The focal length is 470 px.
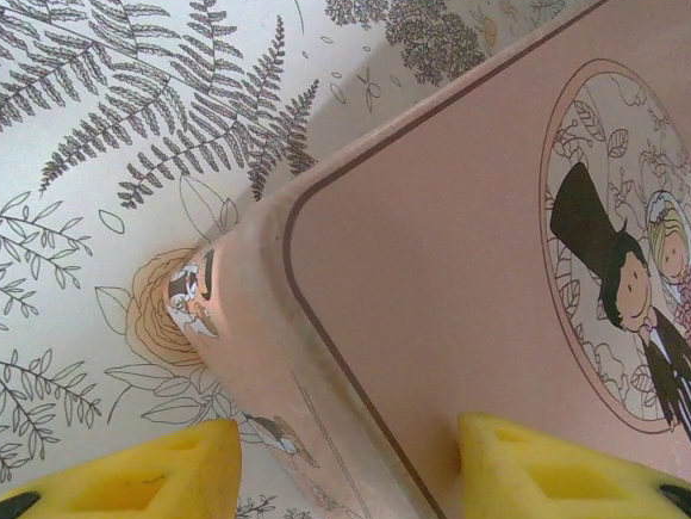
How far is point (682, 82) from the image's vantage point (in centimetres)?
18.7

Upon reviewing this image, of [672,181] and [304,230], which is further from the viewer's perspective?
[672,181]

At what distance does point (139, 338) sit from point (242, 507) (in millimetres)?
66

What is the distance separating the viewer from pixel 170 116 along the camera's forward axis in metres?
0.157

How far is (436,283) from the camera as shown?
0.319 ft

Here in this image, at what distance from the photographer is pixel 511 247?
113mm

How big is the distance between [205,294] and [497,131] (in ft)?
0.267

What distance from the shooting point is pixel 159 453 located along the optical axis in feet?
0.245

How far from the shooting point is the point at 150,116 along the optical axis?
6.03 inches

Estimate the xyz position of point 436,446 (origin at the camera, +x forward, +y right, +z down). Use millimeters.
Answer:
(91, 18, 37)

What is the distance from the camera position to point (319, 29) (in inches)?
7.80

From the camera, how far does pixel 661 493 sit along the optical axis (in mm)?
62

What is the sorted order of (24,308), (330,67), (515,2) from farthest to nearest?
1. (515,2)
2. (330,67)
3. (24,308)

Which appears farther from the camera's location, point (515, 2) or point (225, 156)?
point (515, 2)

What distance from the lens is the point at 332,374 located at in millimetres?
82

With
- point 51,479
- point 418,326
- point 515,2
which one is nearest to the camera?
point 51,479

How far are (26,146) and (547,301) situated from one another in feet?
0.494

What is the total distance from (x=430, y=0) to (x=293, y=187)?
0.206 m

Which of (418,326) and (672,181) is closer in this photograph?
(418,326)

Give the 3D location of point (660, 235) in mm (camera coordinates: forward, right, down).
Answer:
(159, 108, -8)

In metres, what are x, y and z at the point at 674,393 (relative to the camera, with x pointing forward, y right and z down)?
(0.150, 0.107, 0.043)

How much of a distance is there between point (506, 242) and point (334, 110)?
0.111 metres

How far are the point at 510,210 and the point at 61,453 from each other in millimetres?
137
